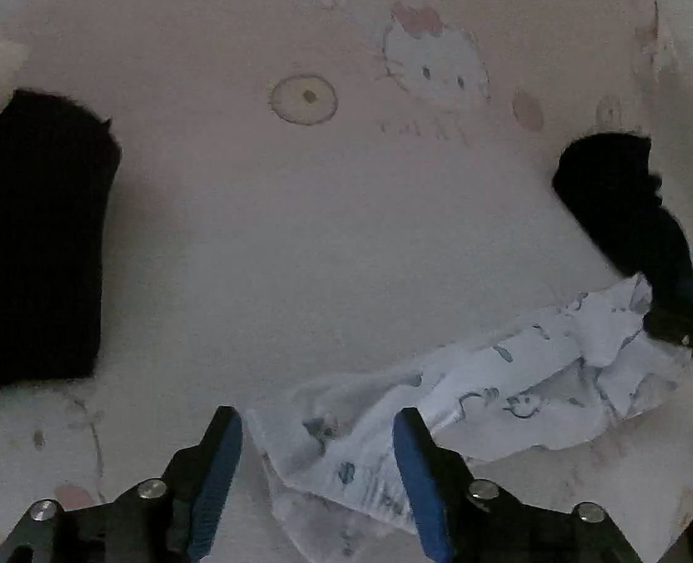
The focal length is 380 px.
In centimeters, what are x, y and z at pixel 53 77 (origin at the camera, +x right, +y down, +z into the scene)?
(-30.8, -23.3, 28.0)

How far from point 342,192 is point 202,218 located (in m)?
0.11

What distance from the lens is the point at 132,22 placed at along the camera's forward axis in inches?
11.28

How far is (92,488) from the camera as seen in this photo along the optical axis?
0.15 meters

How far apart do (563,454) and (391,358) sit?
13.8 centimetres

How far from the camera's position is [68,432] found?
0.543ft

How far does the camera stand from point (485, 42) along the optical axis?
1.270 feet

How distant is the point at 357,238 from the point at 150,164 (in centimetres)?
18.4

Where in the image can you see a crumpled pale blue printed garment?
(500, 388)

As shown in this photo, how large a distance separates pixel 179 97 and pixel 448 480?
370mm

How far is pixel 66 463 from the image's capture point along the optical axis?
155mm

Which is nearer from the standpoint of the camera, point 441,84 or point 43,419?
point 43,419

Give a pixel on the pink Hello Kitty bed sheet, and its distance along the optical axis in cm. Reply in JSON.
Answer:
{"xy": [321, 201], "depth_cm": 29.5}

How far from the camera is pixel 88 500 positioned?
0.487ft

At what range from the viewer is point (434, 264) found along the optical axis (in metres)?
0.28

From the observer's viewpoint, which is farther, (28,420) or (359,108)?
(359,108)

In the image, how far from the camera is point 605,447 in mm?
213

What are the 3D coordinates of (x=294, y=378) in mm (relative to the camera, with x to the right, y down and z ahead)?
(-30, 56, 217)

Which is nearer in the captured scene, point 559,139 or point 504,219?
point 504,219
